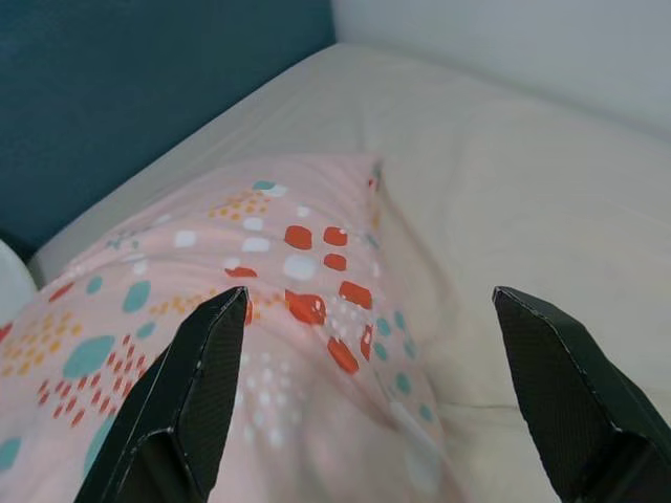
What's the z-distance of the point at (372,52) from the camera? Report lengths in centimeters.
It's roughly 83.9 cm from the lens.
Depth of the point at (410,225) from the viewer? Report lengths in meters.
About 0.554 m.
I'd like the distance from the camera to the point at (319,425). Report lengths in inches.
It's about 7.8 in away.
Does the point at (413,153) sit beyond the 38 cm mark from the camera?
Yes.
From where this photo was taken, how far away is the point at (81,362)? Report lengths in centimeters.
It's 22.5 cm away.
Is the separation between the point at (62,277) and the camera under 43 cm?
Yes.
